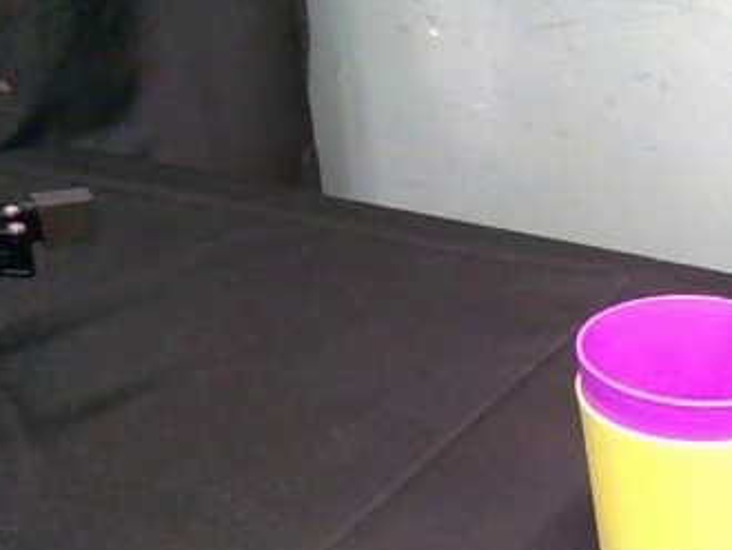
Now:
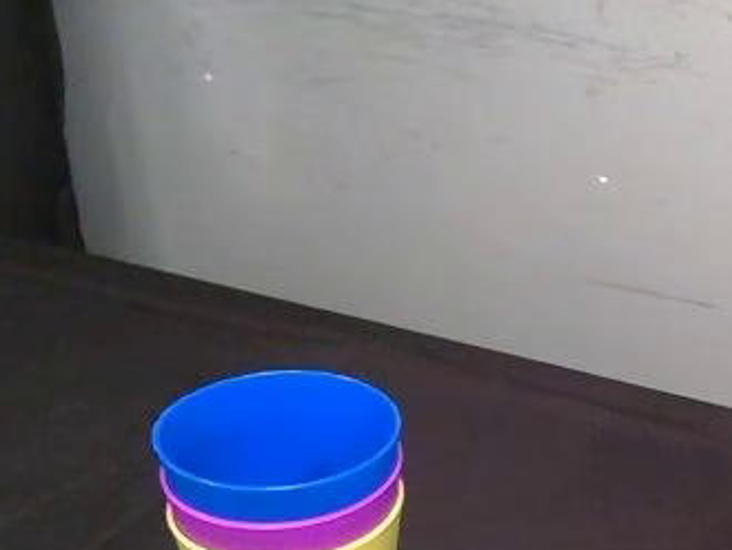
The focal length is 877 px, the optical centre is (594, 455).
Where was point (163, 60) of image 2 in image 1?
[391, 19]
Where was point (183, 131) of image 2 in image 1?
[408, 88]
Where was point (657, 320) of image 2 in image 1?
out of view
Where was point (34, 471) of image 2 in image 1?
[356, 391]
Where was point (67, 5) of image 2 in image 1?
out of view
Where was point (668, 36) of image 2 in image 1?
out of view
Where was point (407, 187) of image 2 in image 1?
[631, 130]
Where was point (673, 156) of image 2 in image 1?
out of view
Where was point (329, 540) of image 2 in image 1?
out of view
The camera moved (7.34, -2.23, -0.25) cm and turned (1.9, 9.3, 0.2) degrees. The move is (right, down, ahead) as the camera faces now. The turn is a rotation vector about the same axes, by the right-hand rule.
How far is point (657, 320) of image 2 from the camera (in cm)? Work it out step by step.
Match in image 1: out of view, so can't triangulate
Depth by eye ≈ 75.9 cm
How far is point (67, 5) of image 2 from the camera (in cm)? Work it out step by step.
Match in image 1: out of view, so can't triangulate
Depth by eye ≈ 83.6 cm
